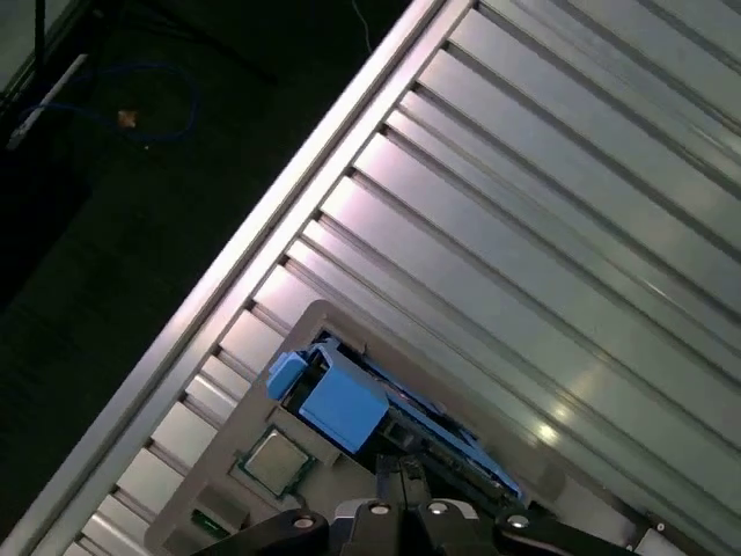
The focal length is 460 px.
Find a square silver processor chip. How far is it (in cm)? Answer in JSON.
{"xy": [276, 462], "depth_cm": 29.7}
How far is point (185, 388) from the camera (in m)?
0.318
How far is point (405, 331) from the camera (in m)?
0.323
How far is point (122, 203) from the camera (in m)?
1.117
